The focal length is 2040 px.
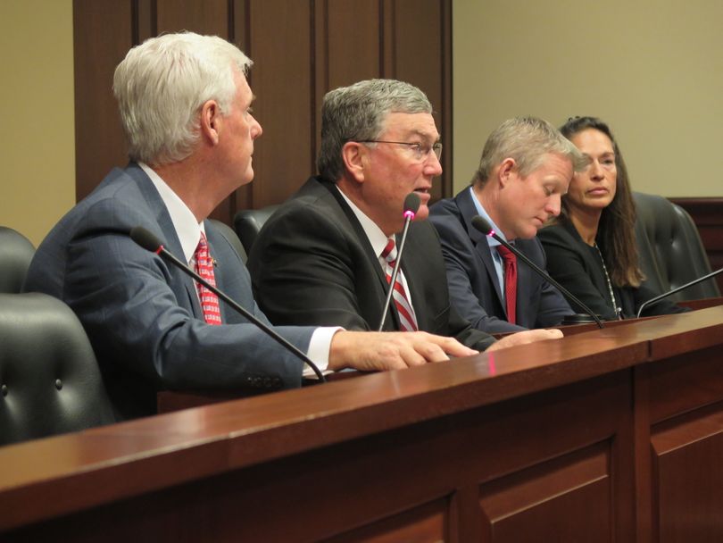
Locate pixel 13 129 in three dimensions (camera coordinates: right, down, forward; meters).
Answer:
(-1.03, -0.42, 6.02)

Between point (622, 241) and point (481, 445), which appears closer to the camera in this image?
point (481, 445)

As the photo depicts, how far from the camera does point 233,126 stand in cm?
460

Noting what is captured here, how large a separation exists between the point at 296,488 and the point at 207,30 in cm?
541

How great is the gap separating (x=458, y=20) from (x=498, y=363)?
7.50 m

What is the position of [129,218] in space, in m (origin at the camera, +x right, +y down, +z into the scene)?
(-0.44, -0.10, 3.86)

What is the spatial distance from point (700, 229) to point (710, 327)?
591 cm

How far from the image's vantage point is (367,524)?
2414 millimetres

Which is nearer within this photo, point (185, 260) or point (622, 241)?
point (185, 260)

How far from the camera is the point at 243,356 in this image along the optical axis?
11.6 ft

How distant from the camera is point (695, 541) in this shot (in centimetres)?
394

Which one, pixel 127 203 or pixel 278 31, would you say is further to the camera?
pixel 278 31

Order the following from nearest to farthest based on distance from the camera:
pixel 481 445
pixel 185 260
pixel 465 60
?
pixel 481 445, pixel 185 260, pixel 465 60

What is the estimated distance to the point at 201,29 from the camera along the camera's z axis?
7.40 metres

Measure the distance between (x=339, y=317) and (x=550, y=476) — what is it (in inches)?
66.9

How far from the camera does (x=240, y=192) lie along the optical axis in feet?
25.4

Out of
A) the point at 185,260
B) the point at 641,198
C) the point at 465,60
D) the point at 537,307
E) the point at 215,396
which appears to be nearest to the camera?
the point at 215,396

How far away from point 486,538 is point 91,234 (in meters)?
1.34

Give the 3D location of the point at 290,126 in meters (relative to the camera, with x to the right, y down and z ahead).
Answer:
(-0.28, -0.58, 8.14)

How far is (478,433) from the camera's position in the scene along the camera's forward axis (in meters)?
2.77

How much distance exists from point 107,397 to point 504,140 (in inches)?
146

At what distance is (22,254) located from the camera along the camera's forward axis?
4389 mm

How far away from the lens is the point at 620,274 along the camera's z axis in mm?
7730
